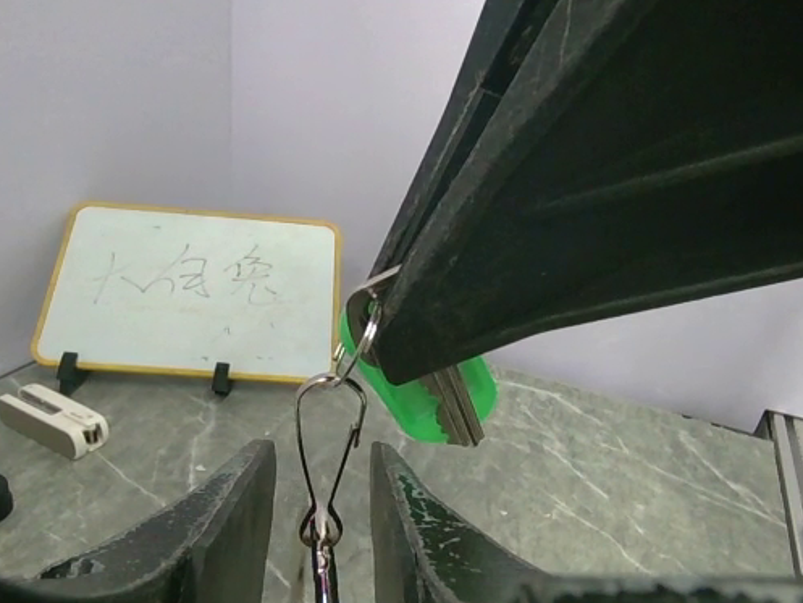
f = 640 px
- Does the white stapler located at (47, 417) stretch wider than 0.8 inches?
- Yes.
- What's the depth of the whiteboard located at (159, 290) in this frame?
- About 26.0 inches.
